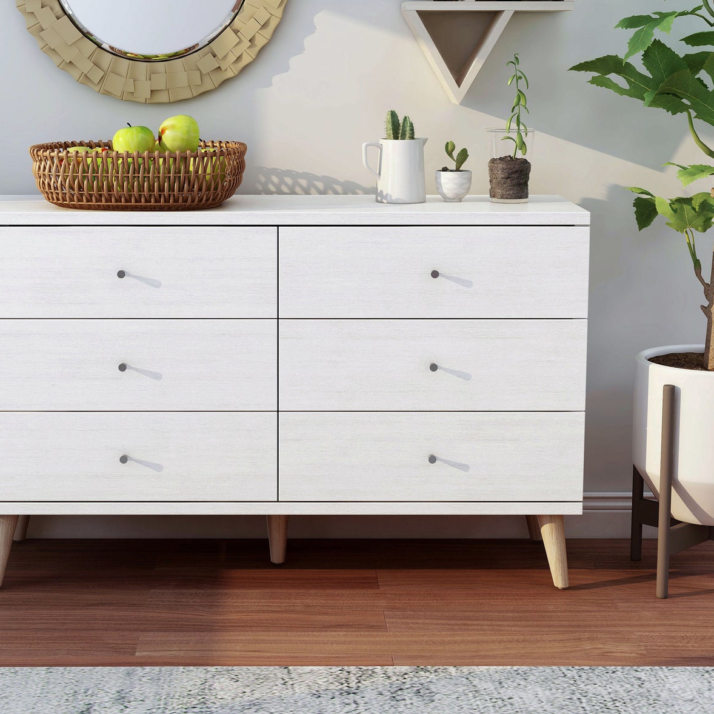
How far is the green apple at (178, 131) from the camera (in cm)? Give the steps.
Endpoints: (158, 133), (199, 133)
Real span: about 8.9 cm
Apparent span = 199 - 158 = 41 px
Focal length: about 880 px
Distance = focal length * real span / apparent span = 880 * 8.9 / 41 = 191.0 cm
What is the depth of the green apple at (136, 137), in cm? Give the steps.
Endpoints: (112, 139), (155, 140)
Real span: about 9.1 cm
Apparent span = sqrt((155 - 112)^2 + (140 - 139)^2) = 43 px
Distance = focal length * real span / apparent span = 880 * 9.1 / 43 = 186.2 cm
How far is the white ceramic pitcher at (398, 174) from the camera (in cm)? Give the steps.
Endpoints: (394, 139), (394, 203)
Real span: about 14.4 cm
Apparent span = 203 - 139 = 64 px
Distance = focal length * real span / apparent span = 880 * 14.4 / 64 = 198.0 cm
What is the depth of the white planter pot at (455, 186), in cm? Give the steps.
Endpoints: (435, 183), (471, 183)
Real span: about 8.2 cm
Apparent span = 471 - 435 = 36 px
Distance = focal length * real span / apparent span = 880 * 8.2 / 36 = 200.4 cm
